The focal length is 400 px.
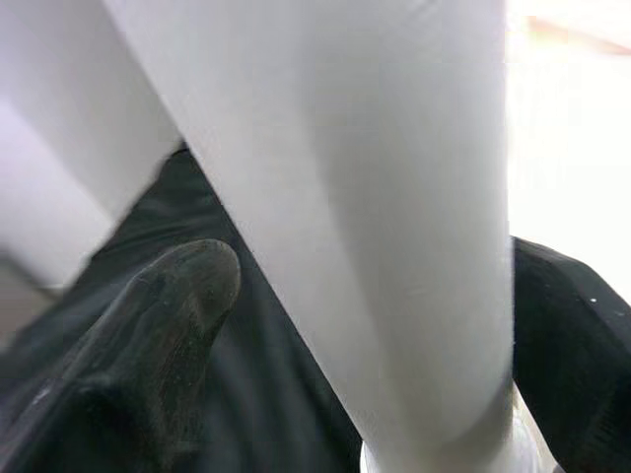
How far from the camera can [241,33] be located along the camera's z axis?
0.154ft

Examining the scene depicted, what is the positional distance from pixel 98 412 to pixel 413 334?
1.84 inches

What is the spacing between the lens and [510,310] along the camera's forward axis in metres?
0.071

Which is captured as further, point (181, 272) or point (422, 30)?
point (181, 272)

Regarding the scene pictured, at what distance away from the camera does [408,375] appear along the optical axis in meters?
0.067

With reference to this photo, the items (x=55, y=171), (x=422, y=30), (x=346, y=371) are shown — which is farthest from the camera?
(x=55, y=171)

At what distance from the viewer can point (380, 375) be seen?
0.223 ft

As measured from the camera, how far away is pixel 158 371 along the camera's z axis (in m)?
0.062

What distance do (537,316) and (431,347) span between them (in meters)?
0.021

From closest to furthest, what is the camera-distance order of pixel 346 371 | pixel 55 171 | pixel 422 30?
pixel 422 30
pixel 346 371
pixel 55 171

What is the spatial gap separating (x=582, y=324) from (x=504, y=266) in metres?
0.014

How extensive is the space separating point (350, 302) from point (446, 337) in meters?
0.017

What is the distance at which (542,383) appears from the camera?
0.227 ft

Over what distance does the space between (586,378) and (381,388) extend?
1.25 inches

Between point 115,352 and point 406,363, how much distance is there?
0.044m

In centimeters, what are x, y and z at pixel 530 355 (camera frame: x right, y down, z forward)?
(3.8, 2.1, 7.1)

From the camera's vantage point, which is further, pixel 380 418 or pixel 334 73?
pixel 380 418

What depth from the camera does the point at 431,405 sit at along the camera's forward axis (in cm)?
7.0

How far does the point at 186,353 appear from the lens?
0.071m

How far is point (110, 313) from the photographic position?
0.064 meters

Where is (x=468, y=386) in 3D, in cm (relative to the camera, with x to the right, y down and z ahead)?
(2.6, 2.6, 7.0)

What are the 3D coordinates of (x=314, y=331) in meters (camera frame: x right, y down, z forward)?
(-0.001, 0.017, 0.070)
